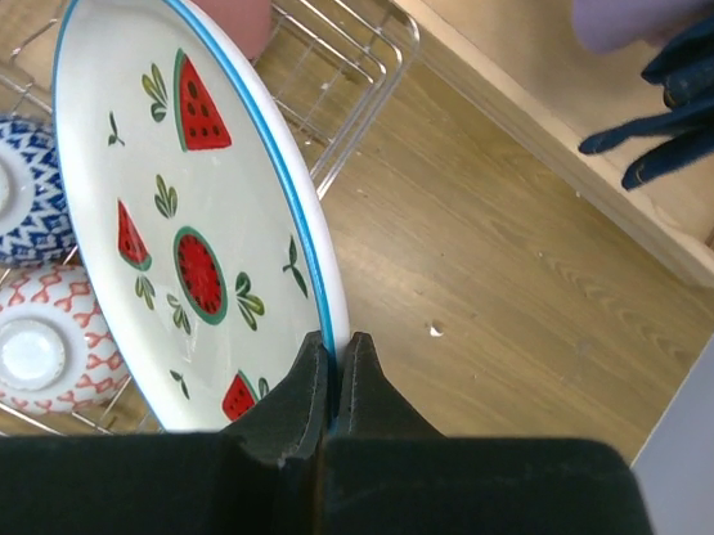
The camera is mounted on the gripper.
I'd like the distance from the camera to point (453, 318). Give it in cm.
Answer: 47.9
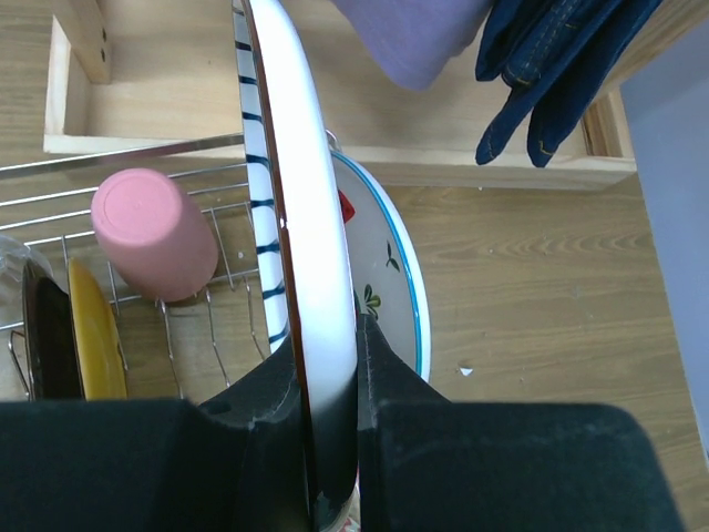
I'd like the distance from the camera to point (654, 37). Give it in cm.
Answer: 41.6
